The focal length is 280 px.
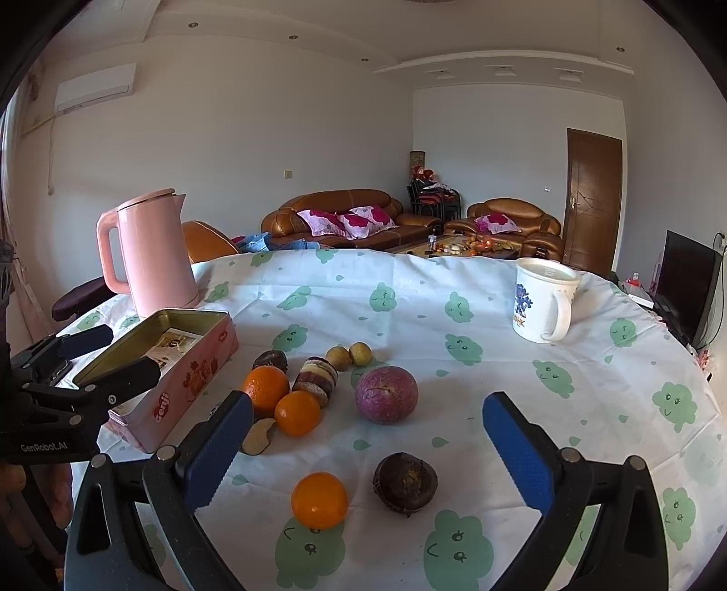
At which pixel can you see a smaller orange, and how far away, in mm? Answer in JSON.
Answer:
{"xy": [298, 413], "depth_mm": 207}

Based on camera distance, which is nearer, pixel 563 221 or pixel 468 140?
pixel 563 221

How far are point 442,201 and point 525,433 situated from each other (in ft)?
13.667

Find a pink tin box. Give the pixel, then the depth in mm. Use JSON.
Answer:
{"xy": [182, 378], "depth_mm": 226}

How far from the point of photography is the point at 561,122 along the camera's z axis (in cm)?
253.7

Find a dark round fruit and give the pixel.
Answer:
[271,360]

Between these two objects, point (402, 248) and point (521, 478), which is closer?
point (521, 478)

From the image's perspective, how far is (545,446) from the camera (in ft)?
0.217

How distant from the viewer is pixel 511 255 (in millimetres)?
2067

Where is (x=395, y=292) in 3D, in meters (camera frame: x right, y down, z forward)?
(0.046, -0.033, 0.456)

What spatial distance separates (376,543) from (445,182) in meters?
4.747

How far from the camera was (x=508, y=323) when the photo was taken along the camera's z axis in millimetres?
377

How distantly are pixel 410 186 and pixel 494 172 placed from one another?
136.1 cm

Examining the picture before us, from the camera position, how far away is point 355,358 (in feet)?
0.964

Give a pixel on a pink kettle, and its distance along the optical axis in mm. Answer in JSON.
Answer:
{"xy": [152, 255], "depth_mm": 367}

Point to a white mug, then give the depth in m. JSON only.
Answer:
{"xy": [543, 300], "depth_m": 0.299}

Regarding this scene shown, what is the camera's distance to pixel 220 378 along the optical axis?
0.277 meters

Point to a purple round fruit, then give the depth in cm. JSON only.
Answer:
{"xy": [386, 394], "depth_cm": 20.3}

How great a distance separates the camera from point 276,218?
2.533 metres

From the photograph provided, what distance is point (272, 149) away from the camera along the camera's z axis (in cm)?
248.0

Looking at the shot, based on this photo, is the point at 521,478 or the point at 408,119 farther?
the point at 408,119

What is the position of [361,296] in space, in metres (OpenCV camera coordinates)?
(-0.009, -0.027, 0.459)

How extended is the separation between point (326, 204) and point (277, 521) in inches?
122.00
